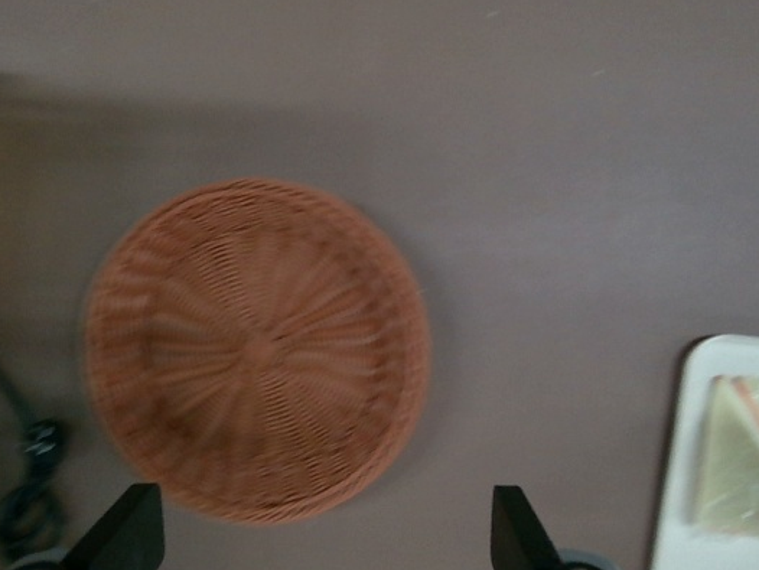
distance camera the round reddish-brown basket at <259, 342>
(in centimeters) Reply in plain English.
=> The z-distance from the camera to the round reddish-brown basket at <259, 342> is 51.4 centimeters.
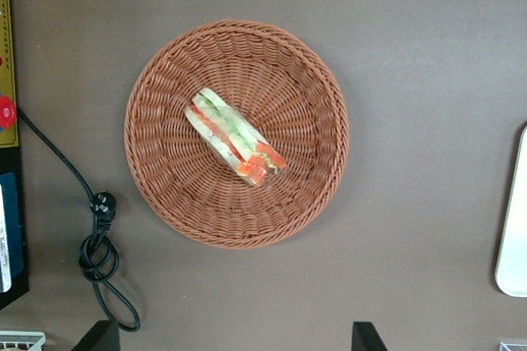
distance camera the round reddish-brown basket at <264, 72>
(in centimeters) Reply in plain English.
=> The z-distance from the camera to the round reddish-brown basket at <264, 72> is 53.2 centimeters.
